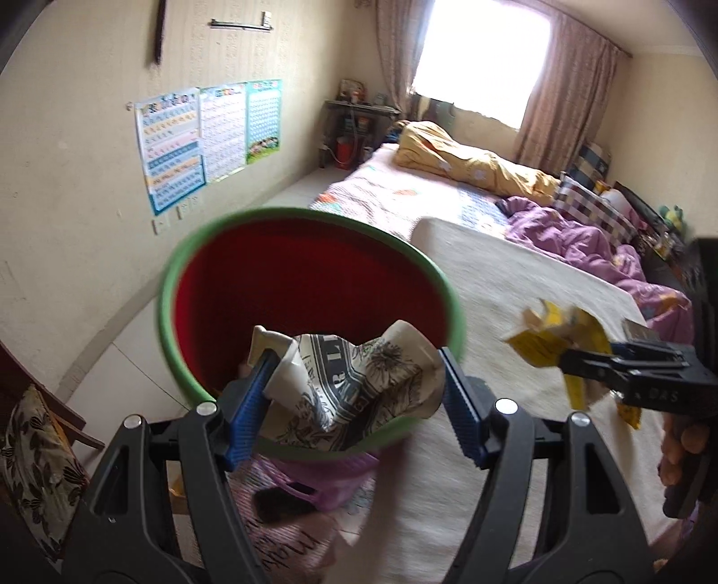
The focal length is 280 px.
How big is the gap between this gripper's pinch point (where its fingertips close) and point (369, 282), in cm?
17.5

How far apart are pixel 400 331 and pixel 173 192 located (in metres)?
1.458

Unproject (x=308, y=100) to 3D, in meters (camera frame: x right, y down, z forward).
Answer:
(-0.411, -1.516, 1.935)

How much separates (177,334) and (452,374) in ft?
0.575

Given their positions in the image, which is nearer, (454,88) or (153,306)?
(153,306)

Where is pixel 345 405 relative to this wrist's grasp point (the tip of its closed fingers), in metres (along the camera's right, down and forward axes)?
(-0.004, 0.009, -0.041)

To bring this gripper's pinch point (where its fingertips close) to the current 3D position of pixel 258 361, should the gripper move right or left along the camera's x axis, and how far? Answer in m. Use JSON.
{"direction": "left", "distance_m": 0.036}

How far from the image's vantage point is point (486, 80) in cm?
189.1

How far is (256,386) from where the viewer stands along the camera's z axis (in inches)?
3.29

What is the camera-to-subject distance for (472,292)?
1.027 ft

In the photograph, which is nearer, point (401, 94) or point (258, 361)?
point (258, 361)

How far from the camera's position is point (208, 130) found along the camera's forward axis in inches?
45.51

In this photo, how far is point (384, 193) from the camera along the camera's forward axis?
48.90 inches

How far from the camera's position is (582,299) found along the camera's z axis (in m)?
0.344

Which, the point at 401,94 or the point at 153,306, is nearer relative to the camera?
the point at 153,306

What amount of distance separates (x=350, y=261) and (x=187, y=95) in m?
1.323

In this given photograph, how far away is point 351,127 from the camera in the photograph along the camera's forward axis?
8.099ft

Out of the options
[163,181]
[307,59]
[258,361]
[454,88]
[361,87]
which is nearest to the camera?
[258,361]

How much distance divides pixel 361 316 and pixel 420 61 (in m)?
2.777

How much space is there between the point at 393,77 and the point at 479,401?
2.882m

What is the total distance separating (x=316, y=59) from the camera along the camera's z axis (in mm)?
1719

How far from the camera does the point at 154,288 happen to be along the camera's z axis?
1.170 meters

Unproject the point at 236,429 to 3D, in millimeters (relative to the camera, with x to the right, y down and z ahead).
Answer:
(-34, 42, 65)

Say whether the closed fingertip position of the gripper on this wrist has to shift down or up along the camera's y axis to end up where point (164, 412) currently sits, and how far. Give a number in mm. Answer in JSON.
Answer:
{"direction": "down", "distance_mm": 468}

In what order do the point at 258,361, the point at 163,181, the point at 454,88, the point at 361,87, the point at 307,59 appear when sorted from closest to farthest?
the point at 258,361 → the point at 163,181 → the point at 307,59 → the point at 454,88 → the point at 361,87

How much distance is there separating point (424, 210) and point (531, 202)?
0.694 meters

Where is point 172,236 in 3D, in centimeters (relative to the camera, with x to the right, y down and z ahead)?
(-97.8, -23.6, 120.7)
